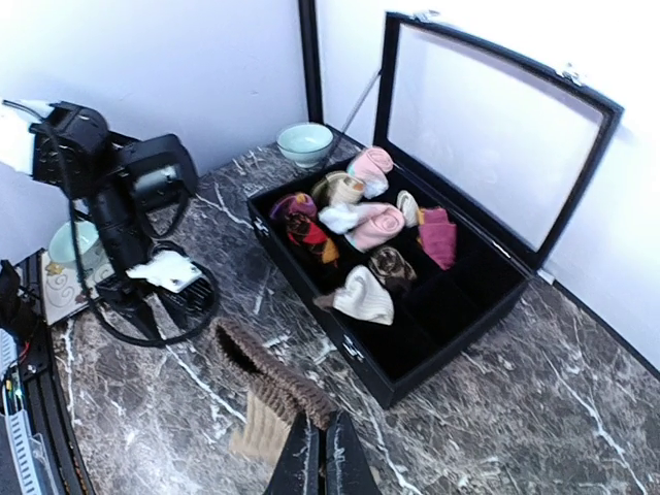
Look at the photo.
- If the black box near <498, 154> were dragged vertically to the bottom of the photo, would the bottom-right quarter contain it?
= yes
- If you covered the left half of this photo with your hand, would most of the black box near <498, 154> still be visible?
= yes
